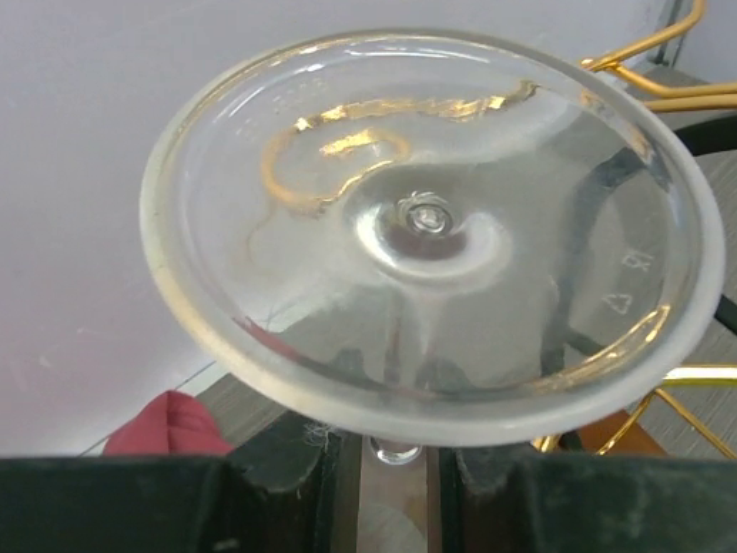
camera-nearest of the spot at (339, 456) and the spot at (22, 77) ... the spot at (339, 456)
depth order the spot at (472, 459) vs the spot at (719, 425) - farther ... the spot at (719, 425)
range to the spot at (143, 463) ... 1.4 in
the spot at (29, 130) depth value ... 10.9 in
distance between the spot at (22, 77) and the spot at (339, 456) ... 10.1 in
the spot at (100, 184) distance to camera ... 12.4 in
